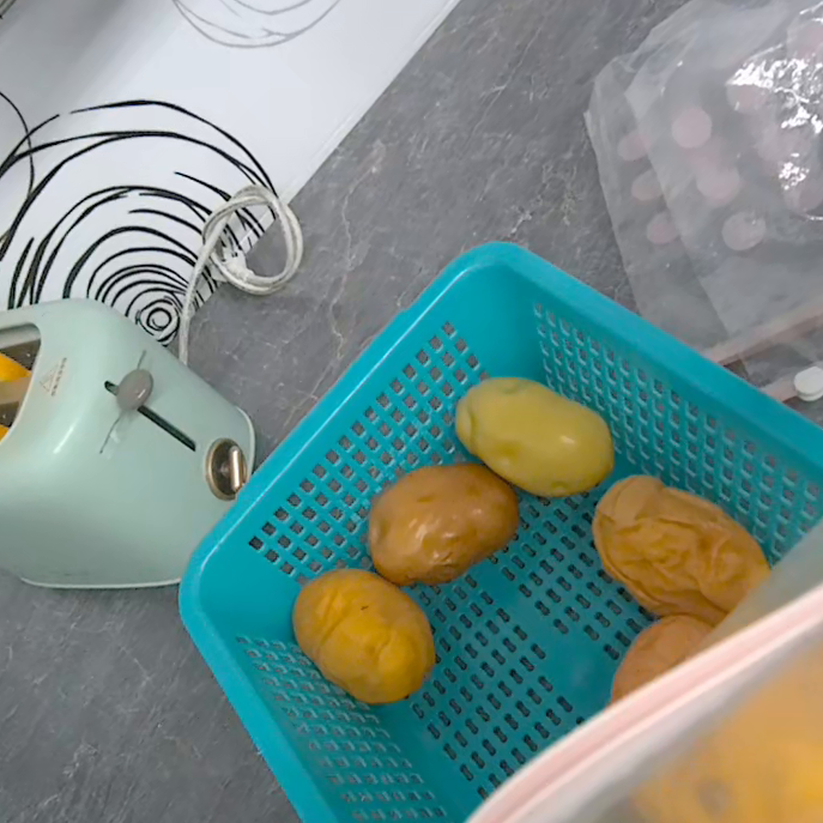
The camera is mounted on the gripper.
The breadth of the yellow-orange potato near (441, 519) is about 6 cm.
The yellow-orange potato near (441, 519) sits 44 cm from the camera.
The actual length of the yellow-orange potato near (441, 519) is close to 9 cm.
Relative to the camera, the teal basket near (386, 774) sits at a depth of 42 cm.
